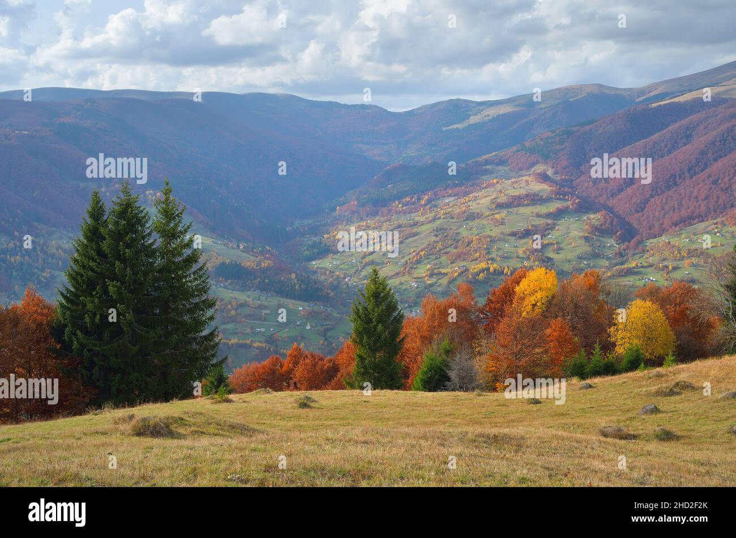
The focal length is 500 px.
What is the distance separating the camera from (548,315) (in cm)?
7400

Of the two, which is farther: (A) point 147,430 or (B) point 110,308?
(B) point 110,308

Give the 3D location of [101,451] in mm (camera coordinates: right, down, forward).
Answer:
(-8422, 5764, 15656)

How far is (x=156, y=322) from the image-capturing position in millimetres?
37875

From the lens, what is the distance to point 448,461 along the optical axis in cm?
1507

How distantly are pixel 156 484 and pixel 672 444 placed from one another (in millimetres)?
21852

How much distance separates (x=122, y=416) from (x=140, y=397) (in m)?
15.8

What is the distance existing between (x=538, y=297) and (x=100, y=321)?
59.7 metres

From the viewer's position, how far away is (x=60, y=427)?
22.5 meters

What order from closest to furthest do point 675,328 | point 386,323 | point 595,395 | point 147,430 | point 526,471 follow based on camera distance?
point 526,471 < point 147,430 < point 595,395 < point 386,323 < point 675,328

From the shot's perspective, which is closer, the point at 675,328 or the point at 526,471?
the point at 526,471

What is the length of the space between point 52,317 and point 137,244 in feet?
31.7

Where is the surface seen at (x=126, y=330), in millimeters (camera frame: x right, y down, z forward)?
(-17585, 4494, 36062)

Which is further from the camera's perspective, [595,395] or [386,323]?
[386,323]

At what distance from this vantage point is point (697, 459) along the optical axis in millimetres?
18781

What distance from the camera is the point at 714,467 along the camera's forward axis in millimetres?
17469

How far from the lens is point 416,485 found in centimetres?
1195

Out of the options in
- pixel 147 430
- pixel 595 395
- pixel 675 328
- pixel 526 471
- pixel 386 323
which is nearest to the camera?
pixel 526 471

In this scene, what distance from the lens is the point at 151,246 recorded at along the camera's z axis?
128 feet

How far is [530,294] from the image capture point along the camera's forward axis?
76250 mm

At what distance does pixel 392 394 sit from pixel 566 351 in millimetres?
32960

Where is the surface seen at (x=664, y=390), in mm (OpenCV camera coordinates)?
(18471, 7551, 30859)

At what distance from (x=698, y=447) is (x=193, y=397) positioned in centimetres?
3277
